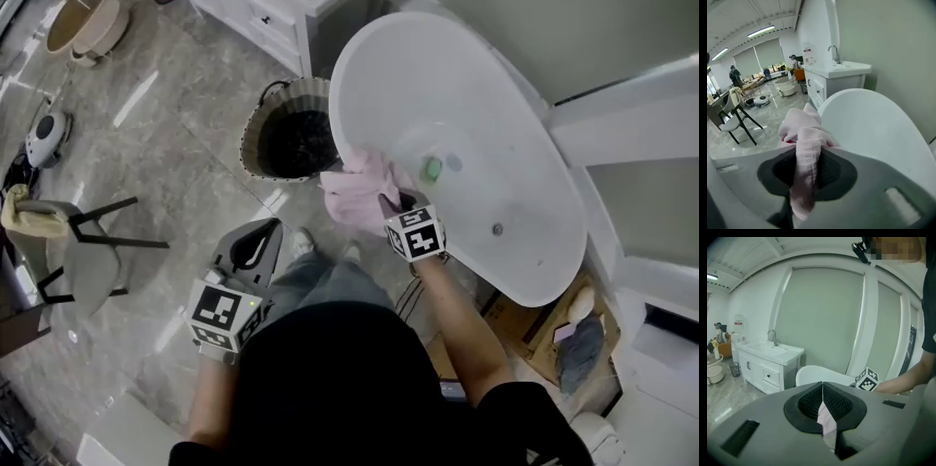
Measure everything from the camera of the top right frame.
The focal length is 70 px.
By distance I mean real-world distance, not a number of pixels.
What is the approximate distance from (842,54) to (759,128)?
6.716 feet

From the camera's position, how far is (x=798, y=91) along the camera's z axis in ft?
7.132

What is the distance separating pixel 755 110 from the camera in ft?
5.128

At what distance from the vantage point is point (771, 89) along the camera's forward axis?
8.584ft

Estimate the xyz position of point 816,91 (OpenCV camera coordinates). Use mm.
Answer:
(-54, -283, 915)

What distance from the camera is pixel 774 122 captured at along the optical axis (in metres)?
1.254

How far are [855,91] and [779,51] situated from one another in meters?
5.492

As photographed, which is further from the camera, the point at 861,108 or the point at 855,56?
the point at 855,56

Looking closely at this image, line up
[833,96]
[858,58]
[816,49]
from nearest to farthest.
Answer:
[833,96] < [858,58] < [816,49]

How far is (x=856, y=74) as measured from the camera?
1.960ft

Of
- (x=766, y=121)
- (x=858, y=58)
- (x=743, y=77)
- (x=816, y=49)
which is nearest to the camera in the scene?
(x=858, y=58)

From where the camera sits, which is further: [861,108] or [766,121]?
[766,121]

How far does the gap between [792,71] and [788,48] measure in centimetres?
214.5

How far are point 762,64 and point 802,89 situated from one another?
14.639ft

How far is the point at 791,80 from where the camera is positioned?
170.4 cm

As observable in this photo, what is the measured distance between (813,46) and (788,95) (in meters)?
1.580

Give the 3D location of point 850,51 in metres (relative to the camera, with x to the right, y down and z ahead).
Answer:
(0.477, -0.913, 0.881)

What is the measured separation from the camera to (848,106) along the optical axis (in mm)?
523

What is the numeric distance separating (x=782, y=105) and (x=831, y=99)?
63.13 inches

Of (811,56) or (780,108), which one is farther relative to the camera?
(811,56)

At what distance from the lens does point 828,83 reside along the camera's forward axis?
22.89 inches

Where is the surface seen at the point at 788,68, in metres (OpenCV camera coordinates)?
(-0.787, -1.162, 1.542)

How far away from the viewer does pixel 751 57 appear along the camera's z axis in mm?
2655
